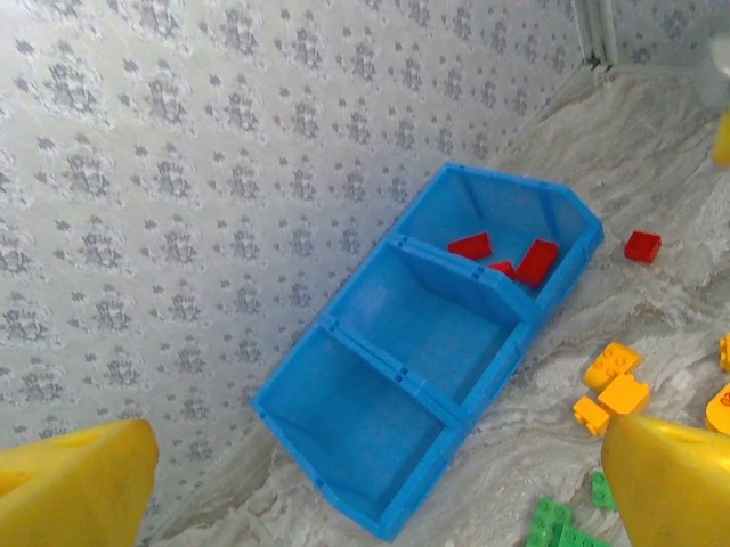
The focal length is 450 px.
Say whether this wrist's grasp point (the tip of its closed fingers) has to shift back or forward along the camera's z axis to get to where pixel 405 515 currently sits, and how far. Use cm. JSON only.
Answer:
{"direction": "forward", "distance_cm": 39.9}

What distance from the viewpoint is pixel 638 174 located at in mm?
640

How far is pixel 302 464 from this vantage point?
0.509 m

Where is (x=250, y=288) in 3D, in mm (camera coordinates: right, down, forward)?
(-174, 21, 647)

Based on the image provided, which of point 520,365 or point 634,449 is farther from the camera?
point 520,365

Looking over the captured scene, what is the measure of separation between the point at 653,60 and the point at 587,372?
2.102 feet

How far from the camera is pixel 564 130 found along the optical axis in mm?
763

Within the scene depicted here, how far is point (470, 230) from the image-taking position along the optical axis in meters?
0.733

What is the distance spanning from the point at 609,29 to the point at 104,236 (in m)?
0.899

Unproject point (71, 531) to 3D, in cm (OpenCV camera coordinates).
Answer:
(-4.7, 4.1, 7.0)

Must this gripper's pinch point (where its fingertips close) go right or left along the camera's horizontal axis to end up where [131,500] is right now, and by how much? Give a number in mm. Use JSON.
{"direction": "left", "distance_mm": 48}

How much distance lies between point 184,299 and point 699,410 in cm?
60.9

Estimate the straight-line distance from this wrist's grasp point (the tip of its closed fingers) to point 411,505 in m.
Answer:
0.460

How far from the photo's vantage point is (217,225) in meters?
0.583

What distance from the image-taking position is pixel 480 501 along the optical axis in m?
0.499

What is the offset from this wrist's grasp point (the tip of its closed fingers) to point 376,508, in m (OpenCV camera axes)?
(0.006, 0.243, 0.434)

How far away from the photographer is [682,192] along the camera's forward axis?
590mm

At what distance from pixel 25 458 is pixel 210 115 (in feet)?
1.700

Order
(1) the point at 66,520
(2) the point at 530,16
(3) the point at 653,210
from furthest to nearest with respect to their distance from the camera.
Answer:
1. (2) the point at 530,16
2. (3) the point at 653,210
3. (1) the point at 66,520

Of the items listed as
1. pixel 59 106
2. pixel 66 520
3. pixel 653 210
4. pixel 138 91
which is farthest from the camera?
pixel 653 210

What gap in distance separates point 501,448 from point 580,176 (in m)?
0.430

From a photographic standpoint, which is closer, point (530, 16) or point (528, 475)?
point (528, 475)

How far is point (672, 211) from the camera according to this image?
22.91 inches

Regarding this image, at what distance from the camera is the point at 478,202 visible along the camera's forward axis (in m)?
0.704

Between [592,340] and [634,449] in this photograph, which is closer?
[634,449]

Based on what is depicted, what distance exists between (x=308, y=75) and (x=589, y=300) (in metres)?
0.460

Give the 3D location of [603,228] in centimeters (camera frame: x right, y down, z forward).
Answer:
(32.4, -6.4, 61.8)
